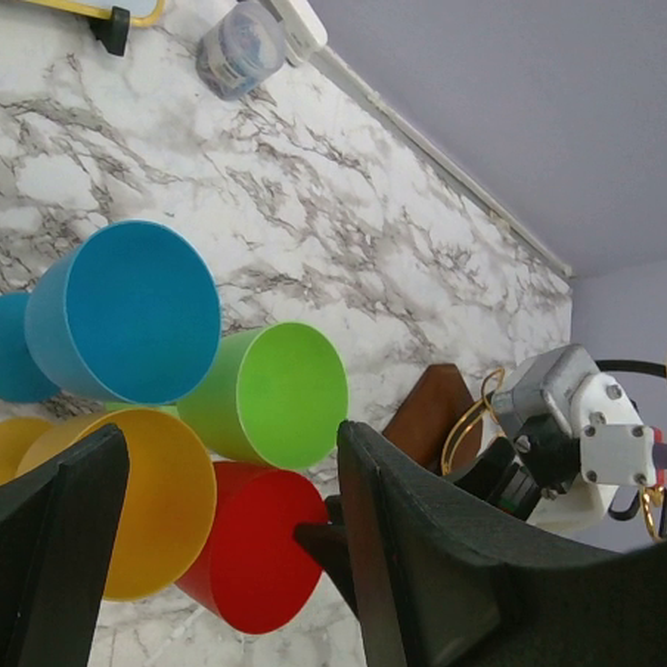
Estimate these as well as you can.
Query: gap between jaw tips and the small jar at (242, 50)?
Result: ~41.6 cm
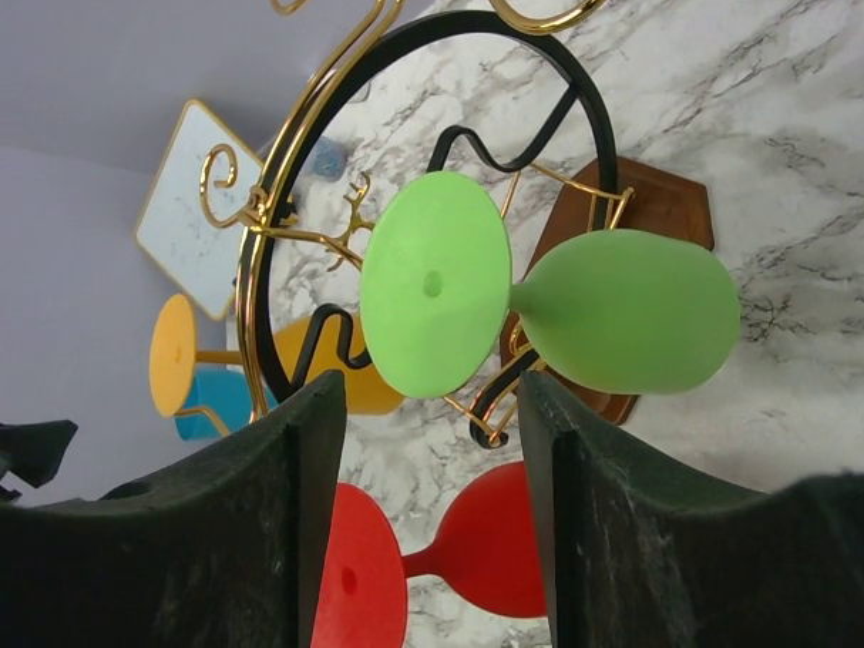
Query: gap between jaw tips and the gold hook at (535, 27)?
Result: ~11.7 cm
